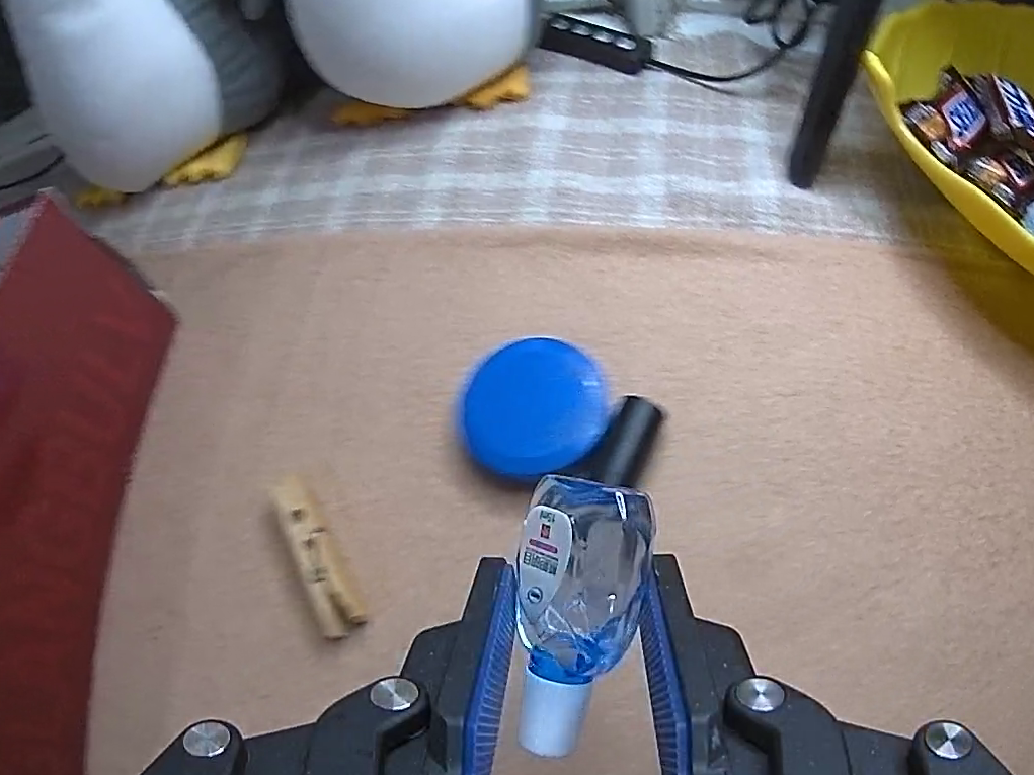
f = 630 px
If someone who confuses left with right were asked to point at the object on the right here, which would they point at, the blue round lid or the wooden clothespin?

the wooden clothespin

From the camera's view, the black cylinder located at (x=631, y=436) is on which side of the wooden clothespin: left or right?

right

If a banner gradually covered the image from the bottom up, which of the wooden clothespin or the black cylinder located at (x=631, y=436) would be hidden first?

the wooden clothespin

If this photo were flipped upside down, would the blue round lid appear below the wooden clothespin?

yes

